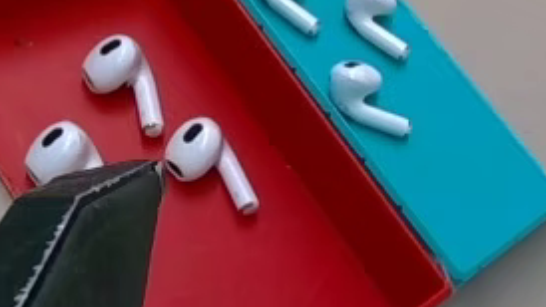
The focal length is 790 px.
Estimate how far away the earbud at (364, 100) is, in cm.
24.5
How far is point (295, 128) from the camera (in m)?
0.224
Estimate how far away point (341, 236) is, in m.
0.227
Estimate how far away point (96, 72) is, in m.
0.220
